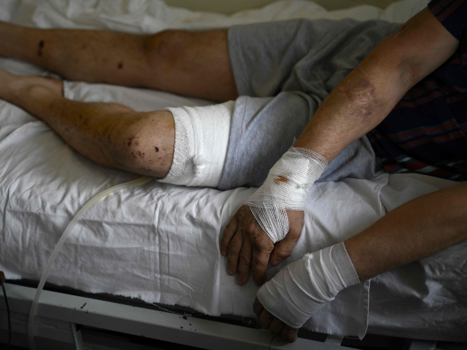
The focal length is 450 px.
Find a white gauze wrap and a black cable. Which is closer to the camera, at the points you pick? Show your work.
White gauze wrap: at (307, 285), depth ≈ 66.6 cm
Black cable: at (2, 288), depth ≈ 81.6 cm
Compare the depths: 66.6 < 81.6
Closer to the camera: white gauze wrap
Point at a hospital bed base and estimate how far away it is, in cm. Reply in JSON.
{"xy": [119, 320], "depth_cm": 77.2}
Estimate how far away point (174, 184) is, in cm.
81.3
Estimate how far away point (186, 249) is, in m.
0.75
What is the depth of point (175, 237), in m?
0.75
